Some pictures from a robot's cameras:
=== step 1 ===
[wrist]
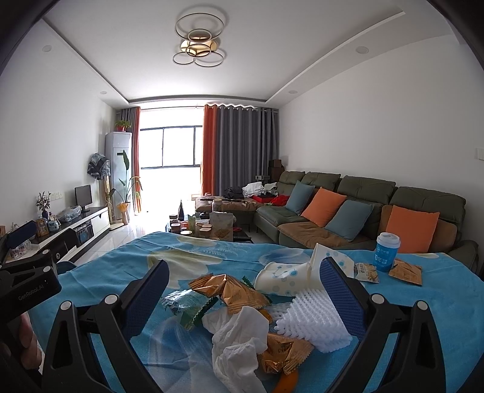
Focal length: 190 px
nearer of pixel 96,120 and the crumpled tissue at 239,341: The crumpled tissue at 239,341
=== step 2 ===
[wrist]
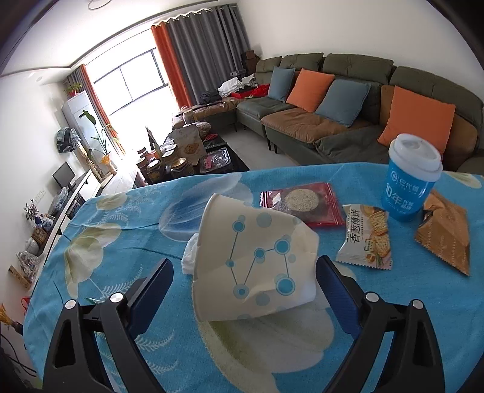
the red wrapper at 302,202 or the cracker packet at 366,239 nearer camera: The cracker packet
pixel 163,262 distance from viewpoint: 0.10 m
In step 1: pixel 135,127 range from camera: 3.01 m
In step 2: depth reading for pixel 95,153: 2.28 m
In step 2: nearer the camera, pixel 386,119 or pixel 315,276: Pixel 315,276
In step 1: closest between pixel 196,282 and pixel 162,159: Pixel 196,282
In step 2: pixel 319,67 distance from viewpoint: 1.24 m
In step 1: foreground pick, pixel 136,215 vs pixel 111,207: Pixel 111,207
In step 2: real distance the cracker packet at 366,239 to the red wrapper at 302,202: 0.07 m
